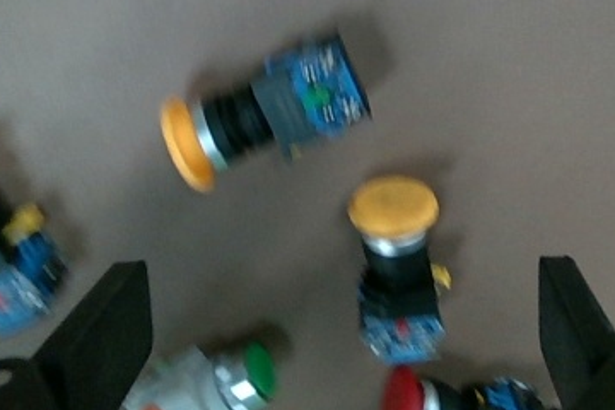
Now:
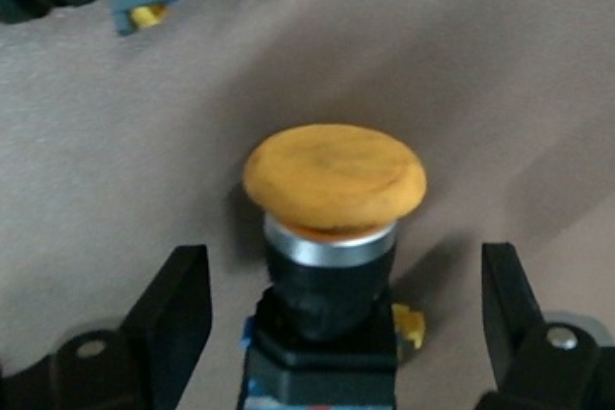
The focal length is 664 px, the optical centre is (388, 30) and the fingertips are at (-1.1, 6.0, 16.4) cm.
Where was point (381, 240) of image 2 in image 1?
[419, 240]
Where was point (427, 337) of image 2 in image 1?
[453, 281]
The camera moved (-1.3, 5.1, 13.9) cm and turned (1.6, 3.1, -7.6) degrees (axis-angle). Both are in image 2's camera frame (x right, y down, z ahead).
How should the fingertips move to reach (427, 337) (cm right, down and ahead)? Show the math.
Match in image 1: (453, 281)
Lens distortion: small
With the camera's turn undone = (453, 281) rotated by (-1.6, -3.1, 7.6) degrees = (382, 306)
Parallax in x = 382 - 427 = -45 px
Pixels from centre = 382 - 388 = -6 px
Depth = (focal length · move right - pixels from centre · move ahead) / parallax = (664 · (-1.3) - (-6) · 13.9) / (-45) = (-863.2 - (-83.4)) / (-45) = -779.8 / (-45) = 17.3 cm
Right of the camera = (x - centre x) · depth / focal length = (427 - 388) · 17.3 / 664 = 1.0 cm
Down from the camera = (y - centre y) · depth / focal length = (337 - 30) · 17.3 / 664 = 8.0 cm
Offset = (right, down, depth) - fingertips = (1.0, 8.0, 17.3) - (-1.1, 6.0, 16.4) = (2.1, 2.0, 0.9) cm
If I closed now, would that point be between the fingertips? no
